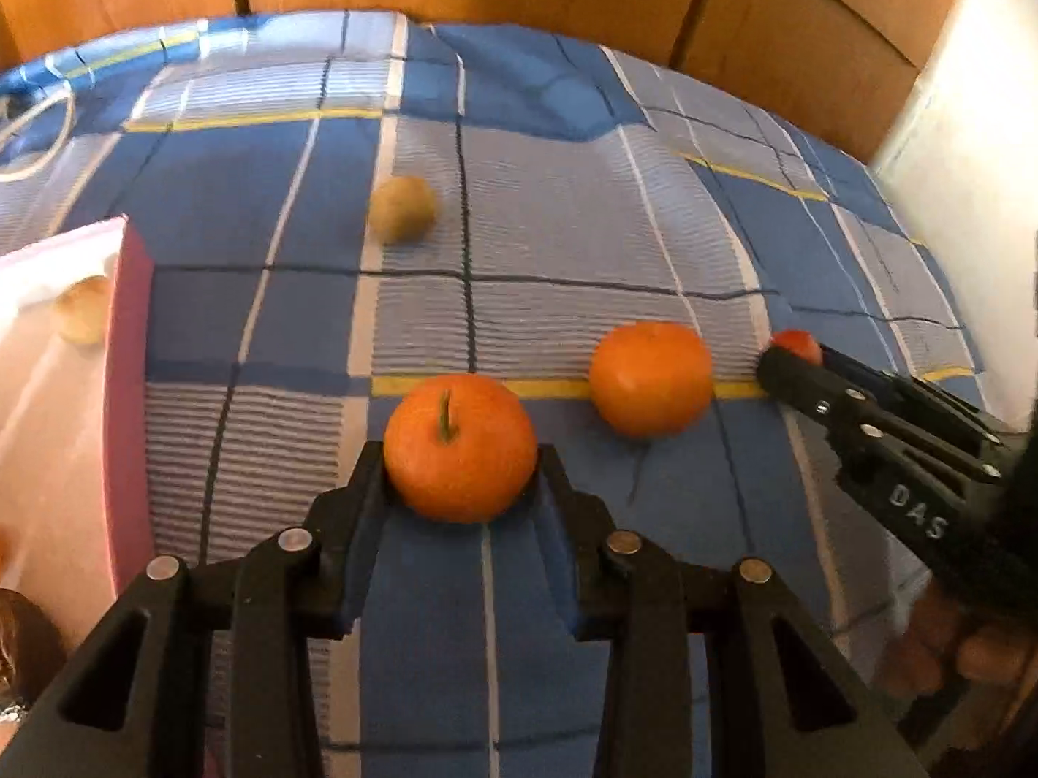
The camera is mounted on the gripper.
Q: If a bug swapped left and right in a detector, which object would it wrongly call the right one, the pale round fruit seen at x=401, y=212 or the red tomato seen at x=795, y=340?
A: The pale round fruit.
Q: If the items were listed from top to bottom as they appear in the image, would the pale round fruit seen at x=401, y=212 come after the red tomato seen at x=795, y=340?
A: No.
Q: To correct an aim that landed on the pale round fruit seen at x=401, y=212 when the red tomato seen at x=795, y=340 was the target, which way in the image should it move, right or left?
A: Right.
